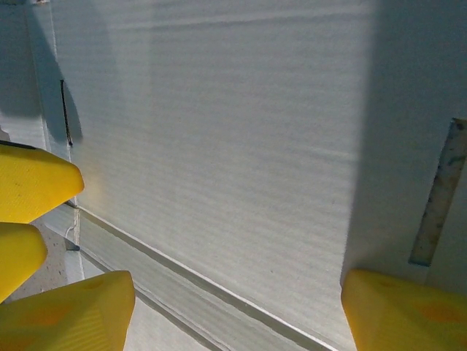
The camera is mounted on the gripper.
<question>How much should the hand move in the plane perpendicular to the gripper's axis to point right at the narrow grey strip at (438, 197)? Report lengths in millimeters.</question>
<answer>right 52 mm, up 35 mm</answer>
